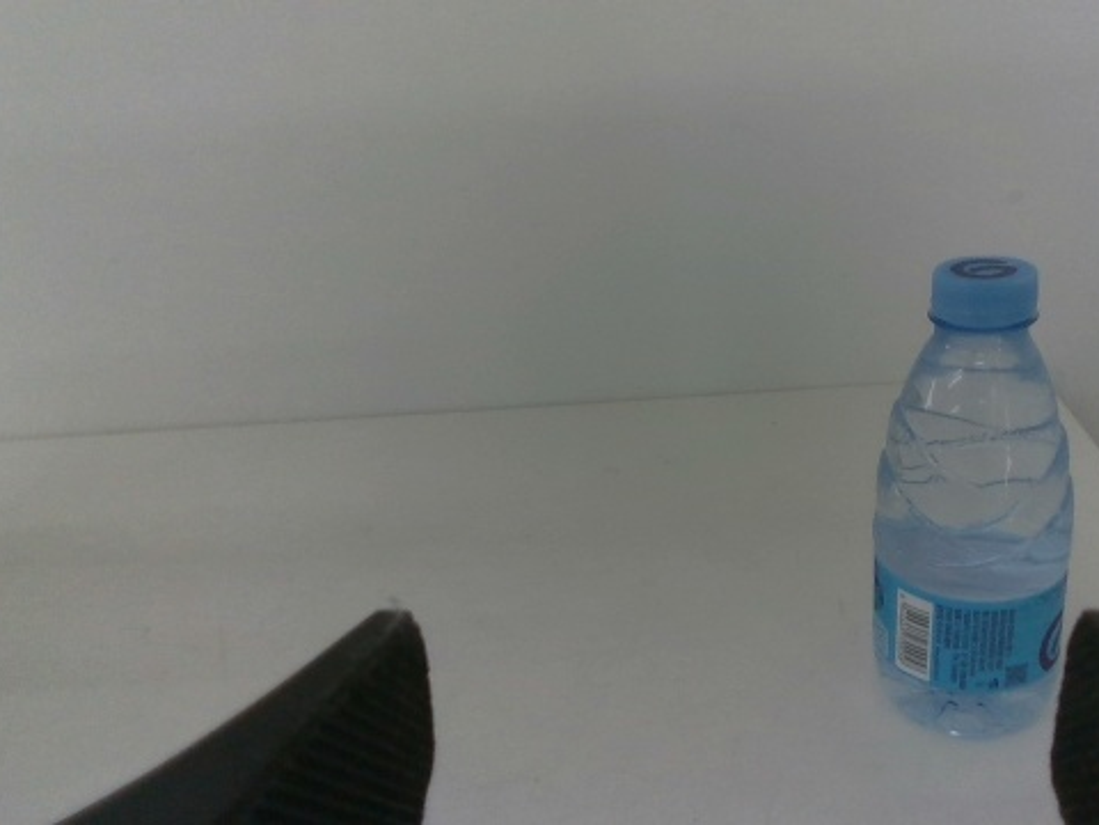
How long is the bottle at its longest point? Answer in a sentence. The longest side of the bottle is approximately 165 millimeters.
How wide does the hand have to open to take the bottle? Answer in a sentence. Width-wise, the bottle comes in at 62 millimeters.
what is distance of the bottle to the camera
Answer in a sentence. The depth of the bottle is 334 millimeters.
